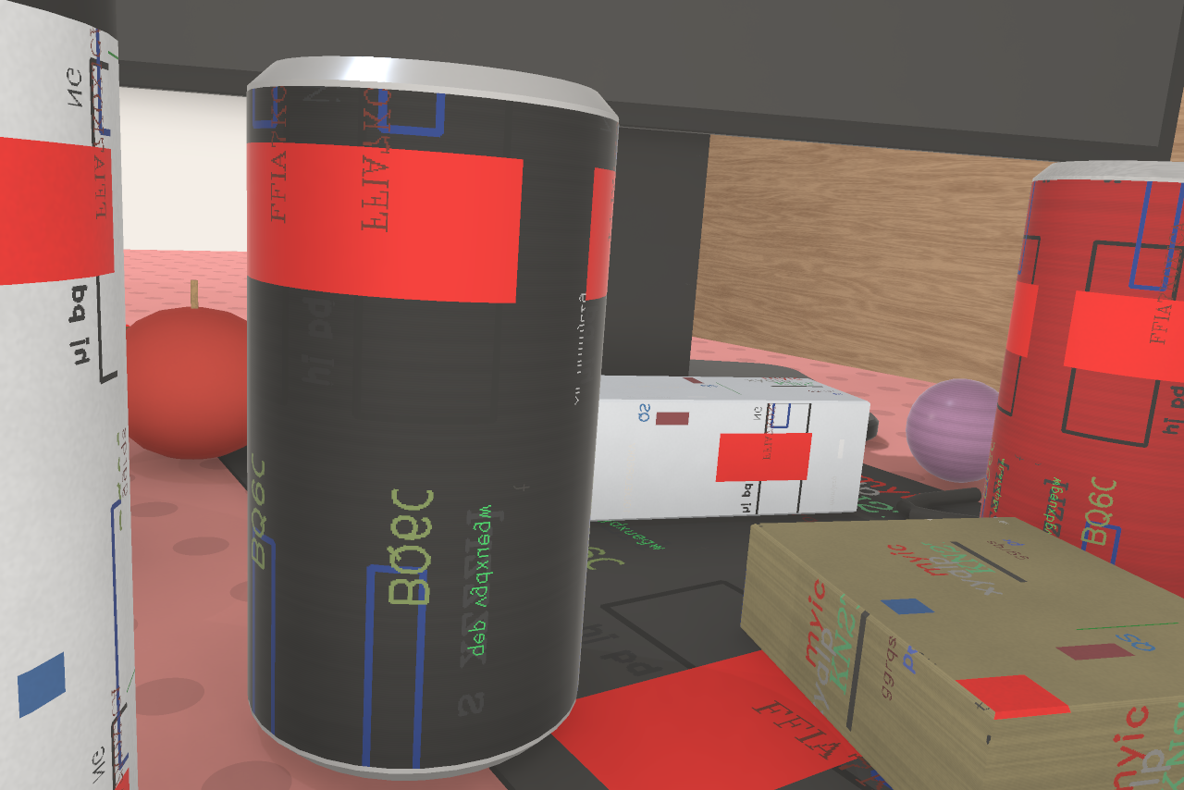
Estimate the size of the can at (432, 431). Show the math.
Physical size ≈ 11.9 cm
Edge pixels: (432, 61), (432, 778)
Size in pixels = 778 - 61 = 717 px
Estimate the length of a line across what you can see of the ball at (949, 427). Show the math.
Physical size ≈ 4.1 cm
Edge pixels: (941, 479), (957, 378)
Size in pixels = √((957 - 941)² + (479 - 378)²) = 102 px
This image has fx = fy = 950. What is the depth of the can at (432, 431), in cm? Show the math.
Depth = focal length × physical size / size in pixels = 950 × 11.9 / 717 = 15.8 cm
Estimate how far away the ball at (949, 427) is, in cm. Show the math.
Depth = focal length × physical size / size in pixels = 950 × 4.1 / 102 = 38.2 cm
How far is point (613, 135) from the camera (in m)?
0.17
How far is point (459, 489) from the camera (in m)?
0.16
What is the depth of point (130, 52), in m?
0.46
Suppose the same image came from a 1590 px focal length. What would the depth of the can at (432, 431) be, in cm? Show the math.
Depth = focal length × physical size / size in pixels = 1590 × 11.9 / 717 = 26.4 cm
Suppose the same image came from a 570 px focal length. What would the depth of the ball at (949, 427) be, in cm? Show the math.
Depth = focal length × physical size / size in pixels = 570 × 4.1 / 102 = 22.9 cm
